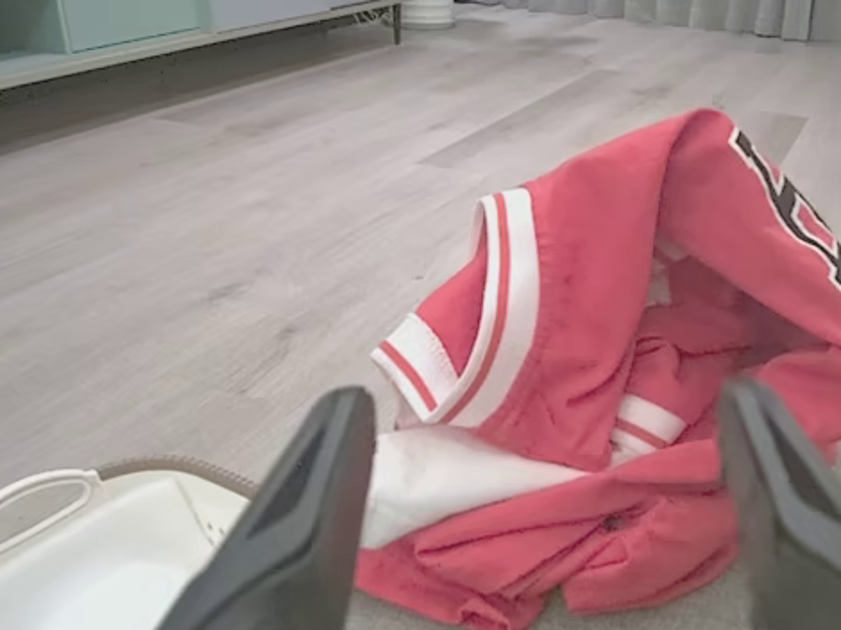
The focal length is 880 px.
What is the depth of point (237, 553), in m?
0.079
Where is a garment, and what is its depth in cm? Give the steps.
Pixel: (632, 367)
Endpoints: (377, 598), (803, 194)
Size in pixels = √((803 - 377)² + (598 - 194)²) = 587 px
True size ≈ 19.3 cm
Depth = focal length · true size / size in pixels = 880 · 19.3 / 587 = 28.9 cm
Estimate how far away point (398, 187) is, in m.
1.767
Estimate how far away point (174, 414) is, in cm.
102.9
